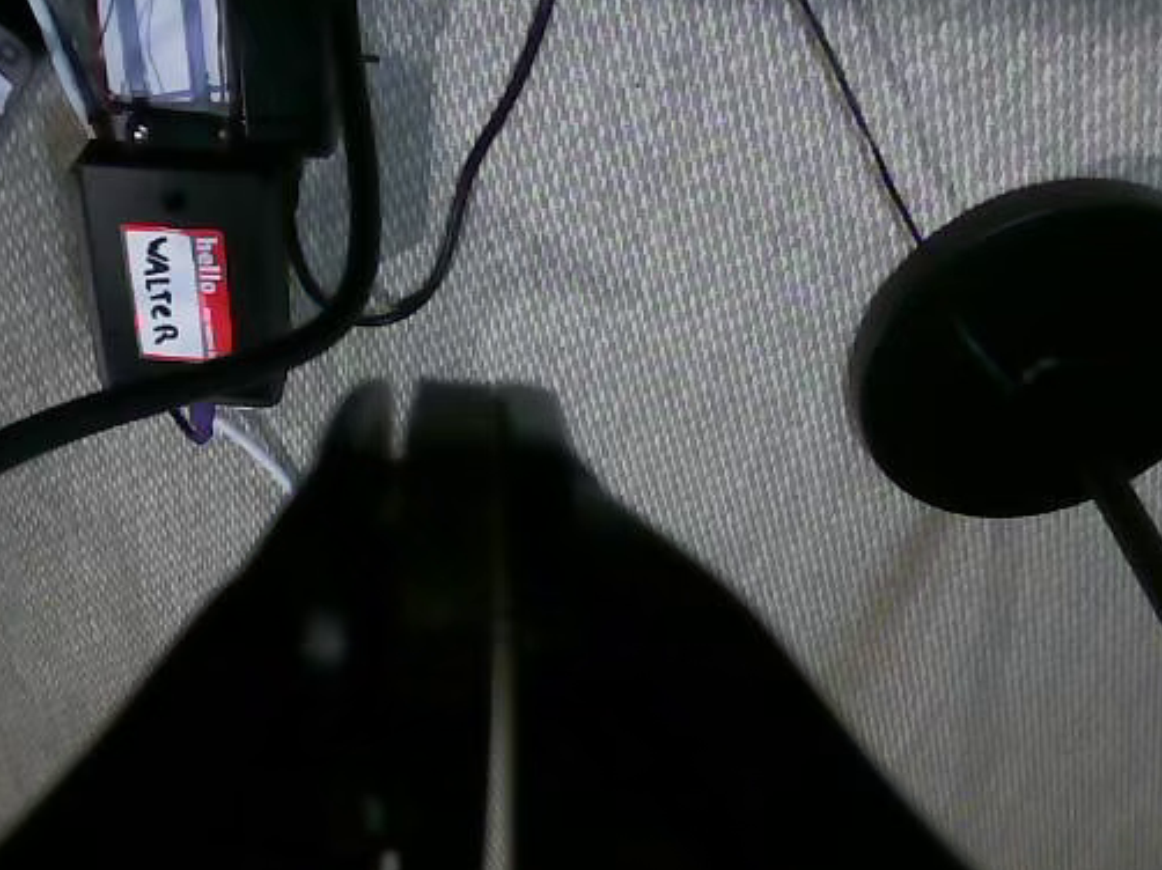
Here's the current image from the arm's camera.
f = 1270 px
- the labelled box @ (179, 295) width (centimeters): 8.6
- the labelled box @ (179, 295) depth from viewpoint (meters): 0.566
